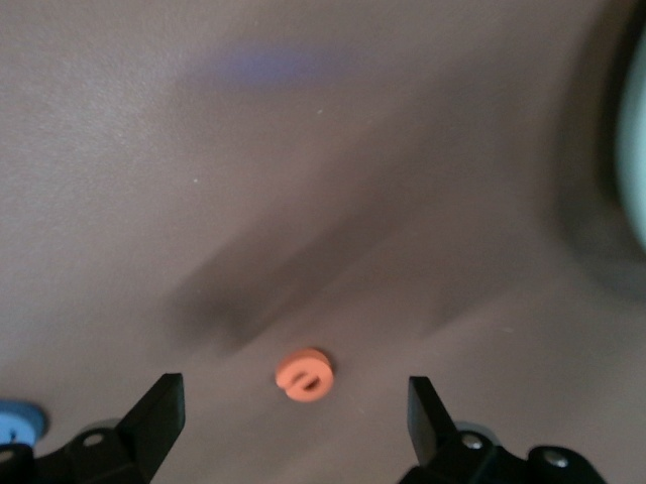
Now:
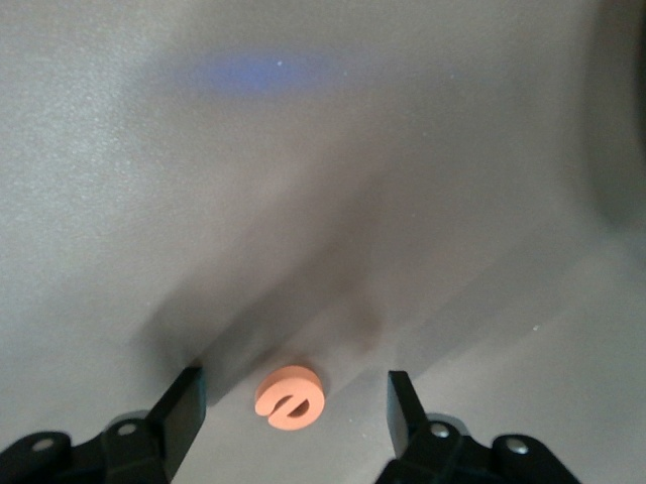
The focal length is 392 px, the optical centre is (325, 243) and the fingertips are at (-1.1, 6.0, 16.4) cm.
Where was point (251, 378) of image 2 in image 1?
[273, 356]
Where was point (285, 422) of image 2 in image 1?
[299, 395]
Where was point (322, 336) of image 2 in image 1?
[333, 324]
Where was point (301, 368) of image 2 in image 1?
[314, 350]
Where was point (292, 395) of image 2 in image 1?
[306, 373]
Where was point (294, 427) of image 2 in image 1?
[307, 399]
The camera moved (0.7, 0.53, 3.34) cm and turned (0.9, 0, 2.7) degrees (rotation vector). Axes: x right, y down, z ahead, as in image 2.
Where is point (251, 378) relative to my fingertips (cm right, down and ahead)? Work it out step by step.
Match in image 1: (273, 356)
Lens distortion: small
Without the rotation = (273, 356) rotated by (-0.9, 0, -2.7) degrees = (278, 365)
Disparity in x = 278 - 251 = 27 px
Pixels from centre = 278 - 325 = -47 px
Depth = (focal length * move right - pixels from centre * move ahead) / disparity = (392 * 0.7 - (-47) * 3.34) / 27 = (274.4 - (-156.98)) / 27 = 431.38 / 27 = 16.0 cm
Right of the camera = (x - centre x) * depth / focal length = (251 - 325) * 16.0 / 392 = -3.0 cm
Down from the camera = (y - centre y) * depth / focal length = (378 - 243) * 16.0 / 392 = 5.5 cm
Offset = (right, down, depth) - fingertips = (-3.0, 5.5, 16.0) - (-1.1, 6.0, 16.4) = (-1.9, -0.5, -0.4) cm
Between the fingers? yes
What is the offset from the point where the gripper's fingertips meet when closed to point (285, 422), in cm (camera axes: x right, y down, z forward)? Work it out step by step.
Match in image 1: (299, 395)
Lens distortion: small
Without the rotation = (299, 395) rotated by (-0.9, 0, -2.7) degrees = (306, 403)
Disparity in x = 306 - 285 = 21 px
Pixels from centre = 306 - 325 = -19 px
Depth = (focal length * move right - pixels from centre * move ahead) / disparity = (392 * 0.7 - (-19) * 3.34) / 21 = (274.4 - (-63.46)) / 21 = 337.86 / 21 = 16.1 cm
Right of the camera = (x - centre x) * depth / focal length = (285 - 325) * 16.1 / 392 = -1.6 cm
Down from the camera = (y - centre y) * depth / focal length = (422 - 243) * 16.1 / 392 = 7.4 cm
Offset = (right, down, depth) - fingertips = (-1.6, 7.4, 16.1) - (-1.1, 6.0, 16.4) = (-0.5, 1.4, -0.3) cm
Between the fingers? maybe
